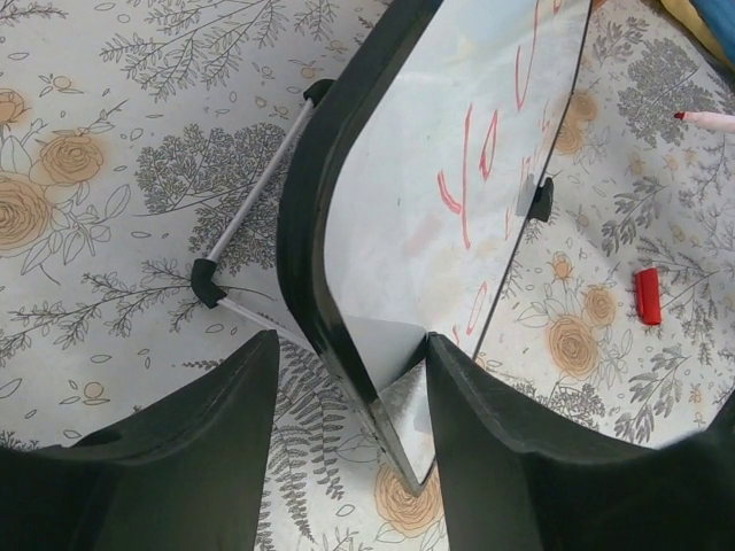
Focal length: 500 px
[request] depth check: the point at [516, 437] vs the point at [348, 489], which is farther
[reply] the point at [348, 489]
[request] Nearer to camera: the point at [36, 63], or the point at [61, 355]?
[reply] the point at [61, 355]
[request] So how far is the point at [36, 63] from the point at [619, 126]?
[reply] 16.2 in
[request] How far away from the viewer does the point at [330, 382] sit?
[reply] 9.9 in
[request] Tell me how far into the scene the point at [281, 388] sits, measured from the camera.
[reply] 9.5 in
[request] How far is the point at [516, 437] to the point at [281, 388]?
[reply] 7.2 in
